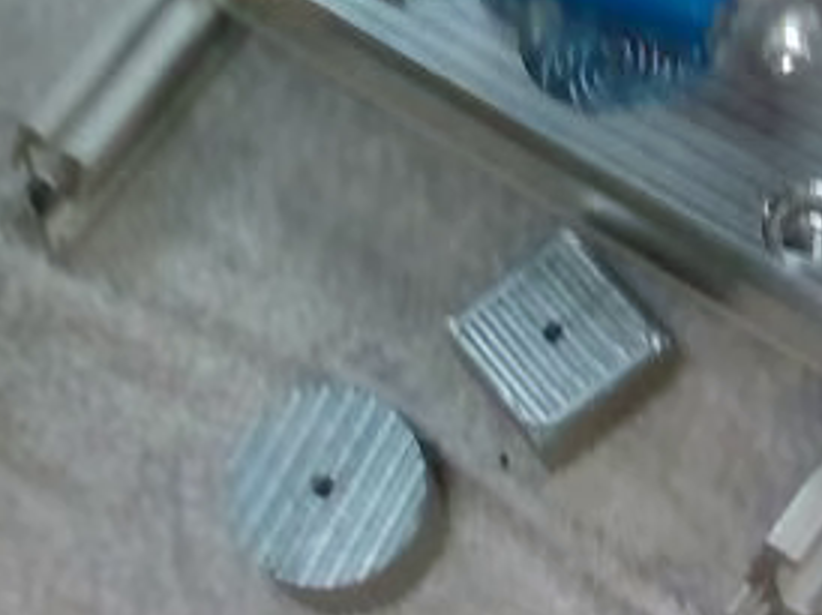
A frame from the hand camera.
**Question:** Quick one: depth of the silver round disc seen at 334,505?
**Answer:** 43.3 cm, roughly.

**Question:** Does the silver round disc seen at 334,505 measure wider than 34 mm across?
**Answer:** Yes.

